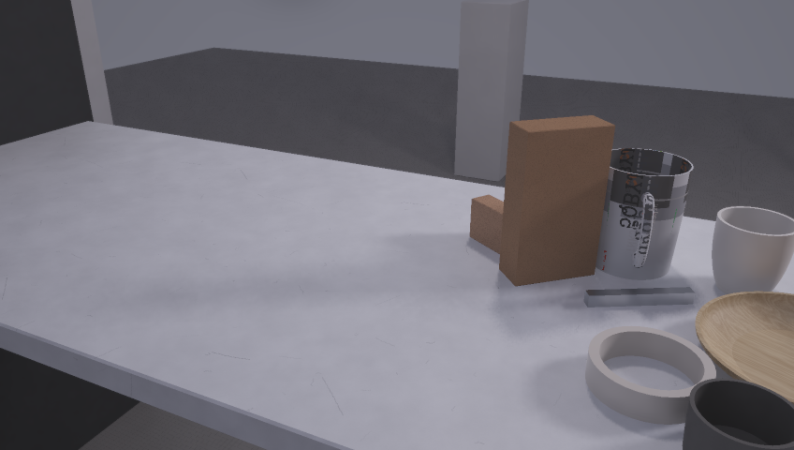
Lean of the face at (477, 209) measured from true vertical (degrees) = 0
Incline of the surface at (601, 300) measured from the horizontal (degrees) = 87
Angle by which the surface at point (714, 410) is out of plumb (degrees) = 3
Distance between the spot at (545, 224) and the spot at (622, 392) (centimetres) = 20.2
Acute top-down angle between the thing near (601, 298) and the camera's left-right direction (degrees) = 3
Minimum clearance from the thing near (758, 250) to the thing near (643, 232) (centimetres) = 3.0
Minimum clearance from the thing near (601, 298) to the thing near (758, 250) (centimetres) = 3.5
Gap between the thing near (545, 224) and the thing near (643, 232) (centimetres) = 0.7
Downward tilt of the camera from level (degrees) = 24
